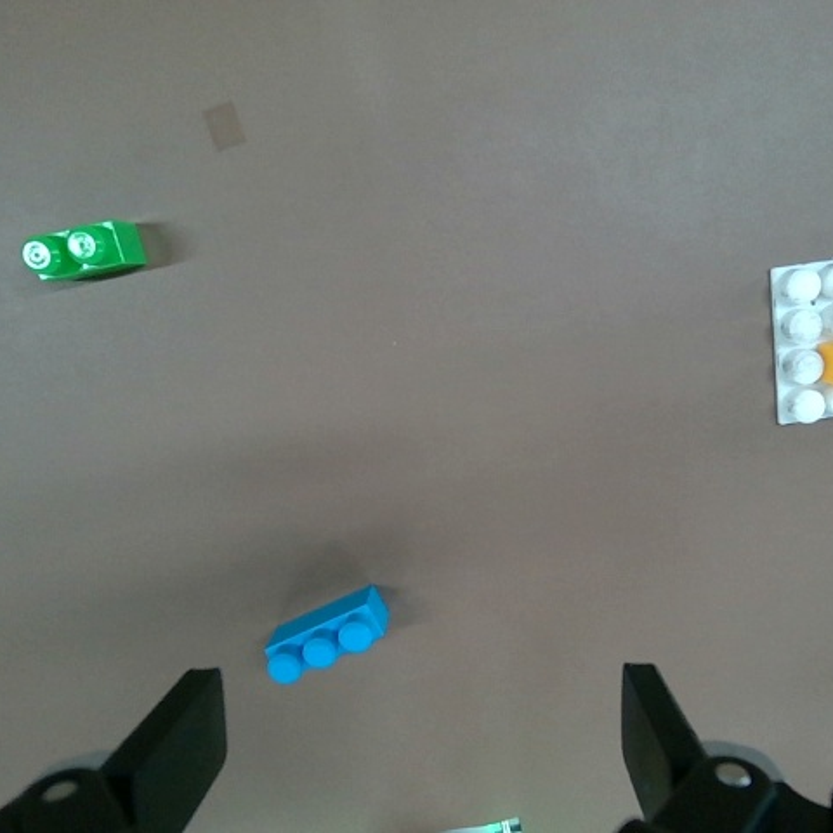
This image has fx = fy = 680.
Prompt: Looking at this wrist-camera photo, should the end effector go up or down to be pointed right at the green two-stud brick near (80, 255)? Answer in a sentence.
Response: Aiming the end effector at the green two-stud brick near (80, 255) requires, in the camera image, a move up.

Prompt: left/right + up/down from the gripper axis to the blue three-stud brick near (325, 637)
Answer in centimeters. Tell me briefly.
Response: Shift 10.4 centimetres to the left and 13.9 centimetres down.

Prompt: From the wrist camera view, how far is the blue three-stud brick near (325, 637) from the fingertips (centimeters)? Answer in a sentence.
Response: The Euclidean distance from the gripper fingertips to the blue three-stud brick near (325, 637) is 39.8 centimetres.

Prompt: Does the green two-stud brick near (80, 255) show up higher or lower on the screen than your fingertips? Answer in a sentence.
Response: The green two-stud brick near (80, 255) is higher in the picture.

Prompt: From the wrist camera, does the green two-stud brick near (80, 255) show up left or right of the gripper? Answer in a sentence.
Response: For alignment with the green two-stud brick near (80, 255), the direction of travel is left.

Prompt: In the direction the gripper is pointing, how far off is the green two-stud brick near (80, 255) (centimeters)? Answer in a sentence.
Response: To be level with the green two-stud brick near (80, 255), the gripper must still advance 31.1 centimetres.

